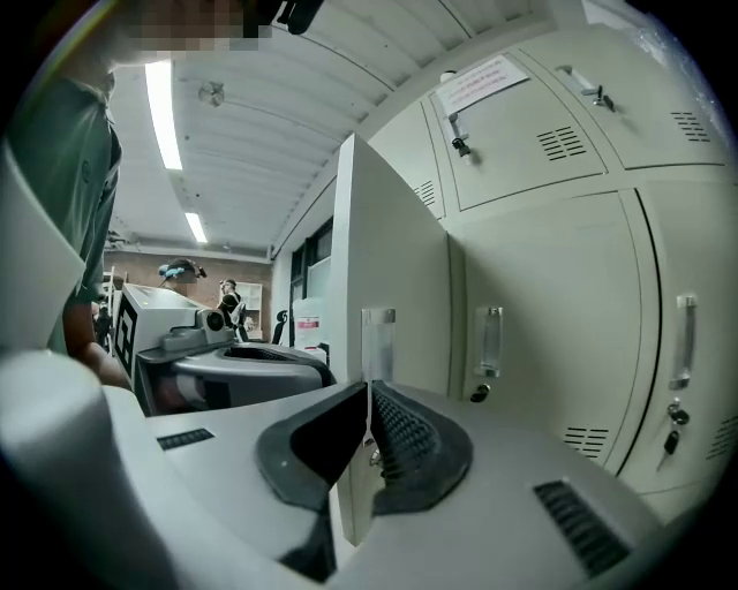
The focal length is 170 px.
* **viewer distance to pixel (330, 160):** 1613 mm
* **viewer distance to the door at pixel (393, 255):** 146 mm
* **viewer distance to pixel (316, 231):** 2847 mm
* **viewer distance to pixel (444, 380):** 259 mm
* **viewer distance to pixel (299, 202):** 2384 mm
* **viewer distance to pixel (441, 158):** 305 mm
* **pixel (324, 188) distance from lens:** 1833 mm
